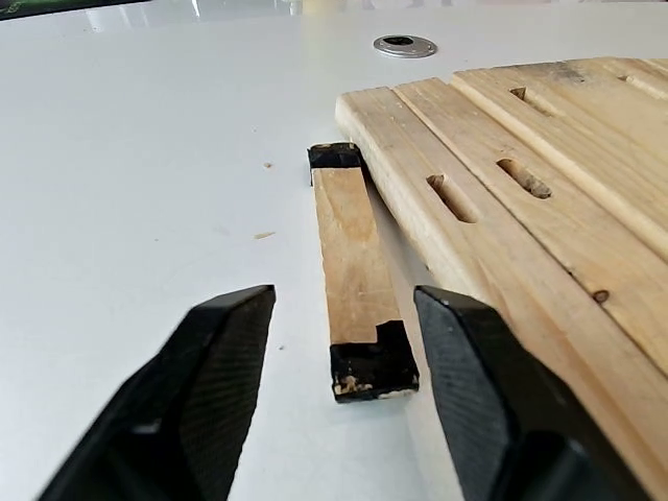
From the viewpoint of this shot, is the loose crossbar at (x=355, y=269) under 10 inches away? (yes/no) Yes.
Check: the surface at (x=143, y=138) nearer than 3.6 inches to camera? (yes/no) No.
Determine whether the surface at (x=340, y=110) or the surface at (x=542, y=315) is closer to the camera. The surface at (x=542, y=315).
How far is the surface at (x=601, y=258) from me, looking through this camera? 4.2 inches.
